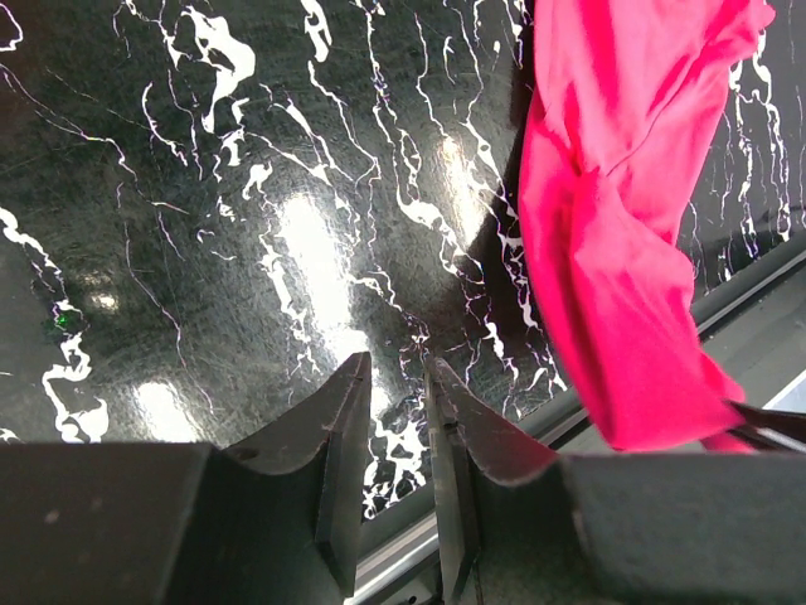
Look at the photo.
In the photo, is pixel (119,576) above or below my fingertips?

Below

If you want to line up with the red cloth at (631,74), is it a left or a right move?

Right

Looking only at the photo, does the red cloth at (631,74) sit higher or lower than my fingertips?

Higher

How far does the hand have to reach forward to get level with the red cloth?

27.2 cm

